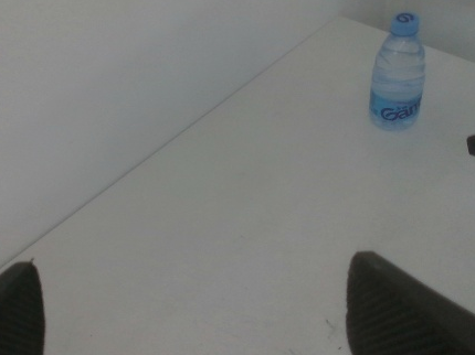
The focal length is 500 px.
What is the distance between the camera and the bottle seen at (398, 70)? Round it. 62 cm
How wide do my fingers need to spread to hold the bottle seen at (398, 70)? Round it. 6 cm
